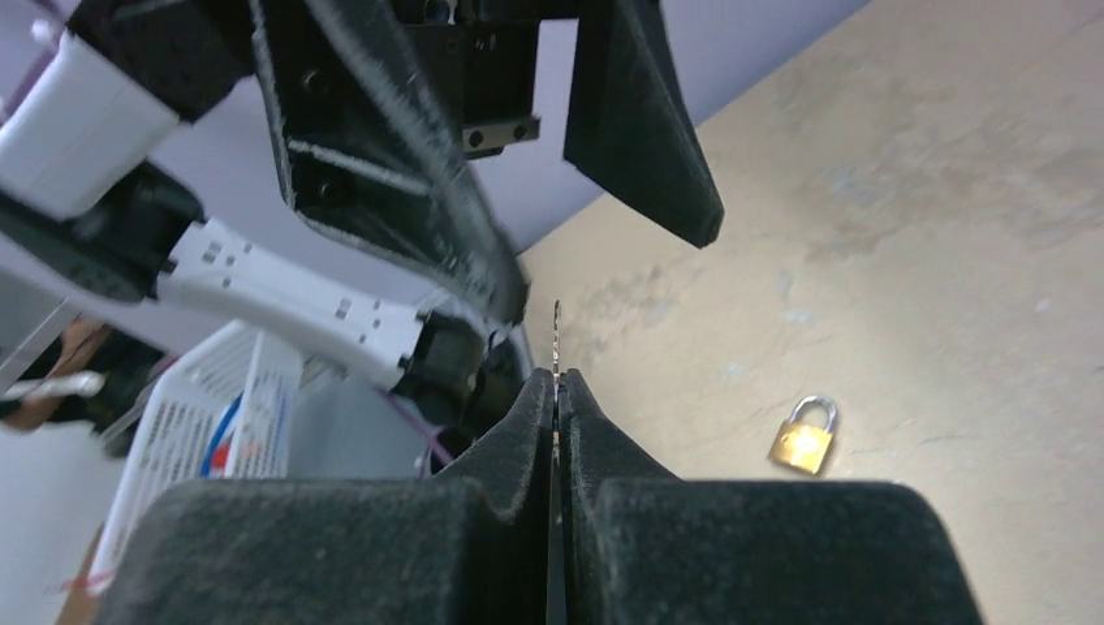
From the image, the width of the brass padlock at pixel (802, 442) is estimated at 3 cm.
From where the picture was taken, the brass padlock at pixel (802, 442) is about 41 cm away.
